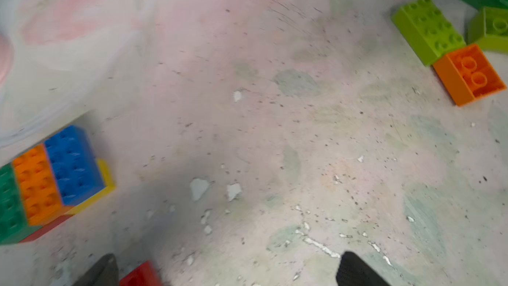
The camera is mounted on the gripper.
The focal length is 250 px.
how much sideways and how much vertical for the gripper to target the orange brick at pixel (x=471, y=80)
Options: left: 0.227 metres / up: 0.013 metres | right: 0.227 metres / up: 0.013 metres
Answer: right: 0.227 metres / up: 0.013 metres
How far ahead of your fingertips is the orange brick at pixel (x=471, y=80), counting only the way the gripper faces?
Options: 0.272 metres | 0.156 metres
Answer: 0.156 metres
